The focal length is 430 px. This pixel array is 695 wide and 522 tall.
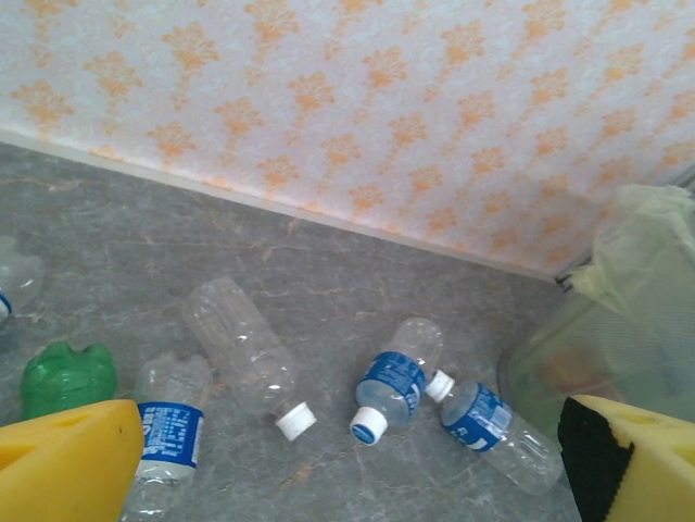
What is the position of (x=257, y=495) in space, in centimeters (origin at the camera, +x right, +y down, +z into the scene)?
(-7.1, 19.7, 35.9)

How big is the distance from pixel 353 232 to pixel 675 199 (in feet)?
1.283

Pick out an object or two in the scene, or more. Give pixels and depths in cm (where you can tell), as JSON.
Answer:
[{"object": "blue-labelled clear bottle", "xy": [396, 381]}, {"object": "green plastic bottle", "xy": [65, 375], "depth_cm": 30.6}, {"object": "white cap", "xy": [295, 421], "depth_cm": 37.1}]

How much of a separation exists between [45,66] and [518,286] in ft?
2.457

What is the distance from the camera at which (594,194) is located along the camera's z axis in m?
0.719

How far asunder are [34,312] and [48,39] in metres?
0.288

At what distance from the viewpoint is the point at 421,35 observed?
1.604 feet

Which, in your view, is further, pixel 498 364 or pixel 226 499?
pixel 498 364

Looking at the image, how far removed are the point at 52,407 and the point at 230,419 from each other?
14.5 cm

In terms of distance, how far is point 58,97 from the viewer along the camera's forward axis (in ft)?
1.599

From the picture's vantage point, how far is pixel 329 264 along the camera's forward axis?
579mm

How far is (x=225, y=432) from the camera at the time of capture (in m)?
0.380

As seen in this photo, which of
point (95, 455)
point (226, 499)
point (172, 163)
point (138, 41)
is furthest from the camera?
point (172, 163)

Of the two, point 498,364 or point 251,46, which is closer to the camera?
point 251,46

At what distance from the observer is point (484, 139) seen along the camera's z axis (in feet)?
1.997

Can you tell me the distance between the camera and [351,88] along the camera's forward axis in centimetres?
52.7

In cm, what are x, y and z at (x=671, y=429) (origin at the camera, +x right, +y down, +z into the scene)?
(5.7, 2.9, 7.3)

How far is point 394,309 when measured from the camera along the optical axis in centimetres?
57.9
